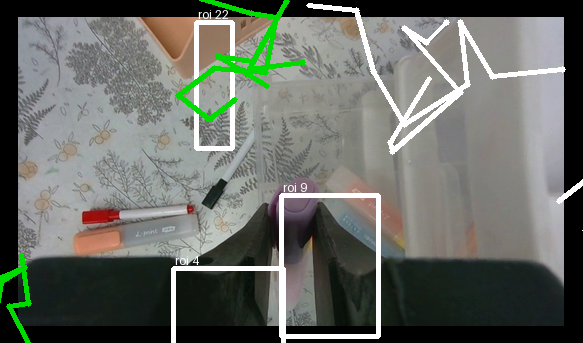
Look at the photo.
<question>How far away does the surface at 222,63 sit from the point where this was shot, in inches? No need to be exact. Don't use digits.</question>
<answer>twelve inches</answer>
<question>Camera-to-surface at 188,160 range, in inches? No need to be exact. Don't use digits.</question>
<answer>twelve inches</answer>
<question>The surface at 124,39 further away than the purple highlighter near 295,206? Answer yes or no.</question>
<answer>yes</answer>
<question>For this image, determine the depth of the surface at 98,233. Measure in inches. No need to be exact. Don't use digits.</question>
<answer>eleven inches</answer>
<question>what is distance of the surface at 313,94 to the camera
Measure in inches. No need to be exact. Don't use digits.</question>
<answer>thirteen inches</answer>
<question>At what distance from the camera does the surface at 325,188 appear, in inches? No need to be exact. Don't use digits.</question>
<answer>thirteen inches</answer>
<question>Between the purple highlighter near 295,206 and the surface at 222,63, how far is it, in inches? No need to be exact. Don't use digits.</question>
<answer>ten inches</answer>
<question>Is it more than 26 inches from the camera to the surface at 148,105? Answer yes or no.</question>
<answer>no</answer>
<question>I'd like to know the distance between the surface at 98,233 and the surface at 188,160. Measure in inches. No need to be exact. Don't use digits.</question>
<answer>four inches</answer>
